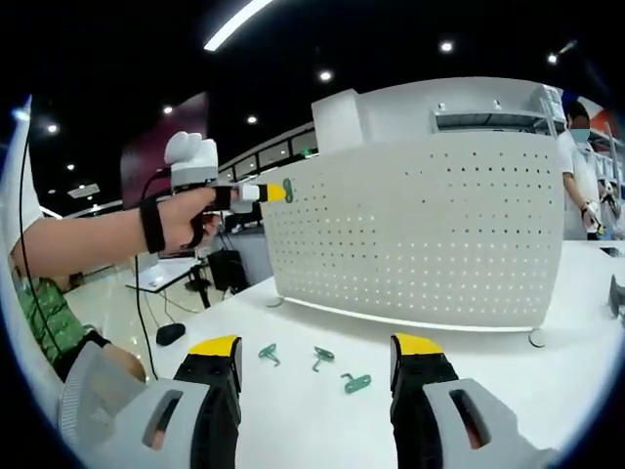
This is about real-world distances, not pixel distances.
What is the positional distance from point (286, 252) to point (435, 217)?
1.232 feet

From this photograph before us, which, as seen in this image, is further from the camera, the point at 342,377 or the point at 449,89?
the point at 449,89

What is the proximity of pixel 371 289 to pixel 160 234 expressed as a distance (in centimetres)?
39.6

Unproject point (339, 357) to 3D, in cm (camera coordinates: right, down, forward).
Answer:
(4.3, 21.2, 33.7)

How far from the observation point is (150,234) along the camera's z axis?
0.575ft

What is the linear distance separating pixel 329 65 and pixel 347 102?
0.630m

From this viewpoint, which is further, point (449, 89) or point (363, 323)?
point (449, 89)

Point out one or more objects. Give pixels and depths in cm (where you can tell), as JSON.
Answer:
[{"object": "white table", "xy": [508, 342]}, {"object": "hook", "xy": [289, 190], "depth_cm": 34.2}]

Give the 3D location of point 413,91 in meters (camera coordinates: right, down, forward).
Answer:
(1.328, -2.051, 2.024)

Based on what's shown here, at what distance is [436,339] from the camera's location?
31.8 centimetres

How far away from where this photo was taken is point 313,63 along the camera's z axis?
2036 mm

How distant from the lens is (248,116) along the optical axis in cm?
313.0

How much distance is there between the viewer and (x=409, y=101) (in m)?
2.107

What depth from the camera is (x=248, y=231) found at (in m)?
2.725

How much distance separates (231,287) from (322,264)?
2.432 m

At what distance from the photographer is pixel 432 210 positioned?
0.313 metres

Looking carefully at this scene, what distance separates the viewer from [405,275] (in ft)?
1.216

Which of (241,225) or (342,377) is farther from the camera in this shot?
(241,225)
